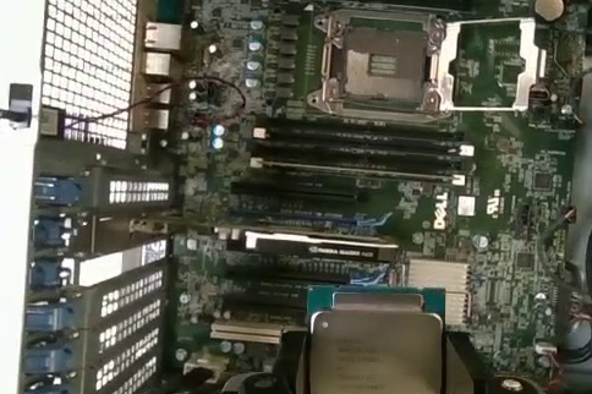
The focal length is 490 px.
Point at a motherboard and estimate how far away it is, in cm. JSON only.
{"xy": [377, 113], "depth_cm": 34.6}
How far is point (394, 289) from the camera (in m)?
0.162
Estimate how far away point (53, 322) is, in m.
0.231
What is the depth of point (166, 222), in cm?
28.8
